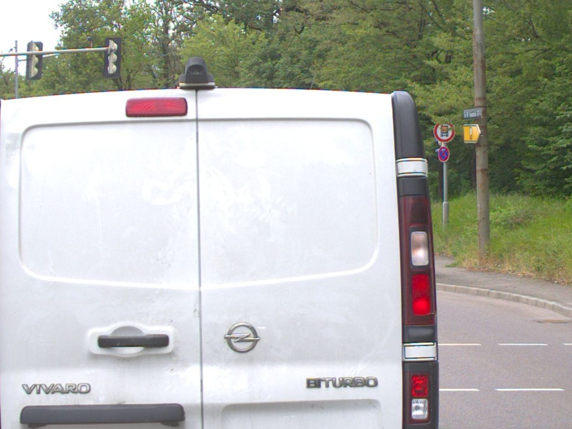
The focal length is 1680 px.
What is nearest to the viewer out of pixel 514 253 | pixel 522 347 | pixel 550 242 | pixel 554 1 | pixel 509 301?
pixel 522 347

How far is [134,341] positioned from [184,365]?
201 mm

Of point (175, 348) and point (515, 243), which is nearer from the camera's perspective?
point (175, 348)

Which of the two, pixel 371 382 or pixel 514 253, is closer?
pixel 371 382

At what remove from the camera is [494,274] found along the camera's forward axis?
30.4m

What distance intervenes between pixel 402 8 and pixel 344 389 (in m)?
64.4

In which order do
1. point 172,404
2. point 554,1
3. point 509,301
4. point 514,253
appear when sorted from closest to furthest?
point 172,404, point 509,301, point 514,253, point 554,1

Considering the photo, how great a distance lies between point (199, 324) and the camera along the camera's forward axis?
19.9ft

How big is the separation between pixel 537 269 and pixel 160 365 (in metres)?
24.1

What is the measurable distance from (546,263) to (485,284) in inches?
62.5

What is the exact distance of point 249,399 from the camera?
6.07 metres

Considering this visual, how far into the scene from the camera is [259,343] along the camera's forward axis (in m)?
6.04

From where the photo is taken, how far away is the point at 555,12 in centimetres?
3943

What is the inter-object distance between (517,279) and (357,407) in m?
22.6

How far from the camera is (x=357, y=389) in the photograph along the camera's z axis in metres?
6.12

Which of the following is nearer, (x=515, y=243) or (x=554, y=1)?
(x=515, y=243)

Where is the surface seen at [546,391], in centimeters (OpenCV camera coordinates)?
(206, 140, 1334)

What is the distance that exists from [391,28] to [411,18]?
4117 millimetres

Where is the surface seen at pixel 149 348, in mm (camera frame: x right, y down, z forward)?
(-489, 479, 6045)

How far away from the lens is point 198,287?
608 centimetres

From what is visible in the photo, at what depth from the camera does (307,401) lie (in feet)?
20.0

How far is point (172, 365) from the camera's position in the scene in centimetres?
607

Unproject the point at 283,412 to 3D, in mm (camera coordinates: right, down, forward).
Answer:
(-8, 707, 6061)
